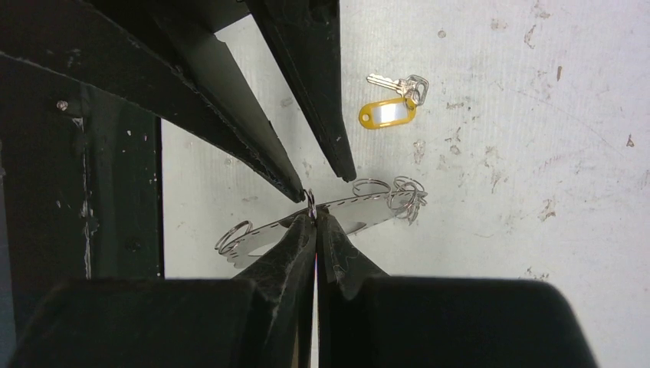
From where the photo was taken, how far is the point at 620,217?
306 mm

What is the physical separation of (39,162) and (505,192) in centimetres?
41.4

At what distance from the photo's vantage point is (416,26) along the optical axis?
0.282m

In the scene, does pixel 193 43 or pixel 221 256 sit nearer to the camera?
pixel 193 43

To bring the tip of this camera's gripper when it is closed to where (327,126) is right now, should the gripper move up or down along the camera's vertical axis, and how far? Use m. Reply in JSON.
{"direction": "up", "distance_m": 0.037}

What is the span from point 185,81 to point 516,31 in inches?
11.90

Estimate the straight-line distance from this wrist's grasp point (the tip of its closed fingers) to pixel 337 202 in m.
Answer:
0.140

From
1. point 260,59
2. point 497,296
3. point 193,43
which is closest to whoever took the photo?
point 497,296

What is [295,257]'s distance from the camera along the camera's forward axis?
0.306ft

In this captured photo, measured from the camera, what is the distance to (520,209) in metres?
0.303

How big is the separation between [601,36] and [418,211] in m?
0.220

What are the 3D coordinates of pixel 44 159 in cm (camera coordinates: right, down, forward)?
(-24.2, -2.0, 28.5)

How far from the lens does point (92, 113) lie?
28.2 cm

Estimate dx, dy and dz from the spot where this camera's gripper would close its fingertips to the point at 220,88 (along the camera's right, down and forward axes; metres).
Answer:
(-0.027, -0.046, -0.050)

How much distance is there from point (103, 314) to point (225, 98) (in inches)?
3.05

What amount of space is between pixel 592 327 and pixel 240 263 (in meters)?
0.343

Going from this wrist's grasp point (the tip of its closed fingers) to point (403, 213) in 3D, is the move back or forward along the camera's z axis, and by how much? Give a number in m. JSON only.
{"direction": "forward", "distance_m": 0.148}

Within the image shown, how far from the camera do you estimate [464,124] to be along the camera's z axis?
0.293 metres

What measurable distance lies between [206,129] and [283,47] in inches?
1.34

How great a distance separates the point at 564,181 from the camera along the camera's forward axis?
301 mm

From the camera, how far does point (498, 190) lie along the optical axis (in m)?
0.301

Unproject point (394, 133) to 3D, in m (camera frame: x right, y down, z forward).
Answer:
(0.063, -0.044, 0.292)

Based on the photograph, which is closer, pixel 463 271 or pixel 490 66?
pixel 490 66

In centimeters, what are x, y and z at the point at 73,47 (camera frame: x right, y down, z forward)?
(-5.1, -2.8, 6.7)

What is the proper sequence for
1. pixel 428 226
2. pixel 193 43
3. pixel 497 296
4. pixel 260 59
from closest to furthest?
pixel 497 296 < pixel 193 43 < pixel 260 59 < pixel 428 226

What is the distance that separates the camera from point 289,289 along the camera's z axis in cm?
6.8

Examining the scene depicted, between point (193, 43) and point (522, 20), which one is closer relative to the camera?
point (193, 43)
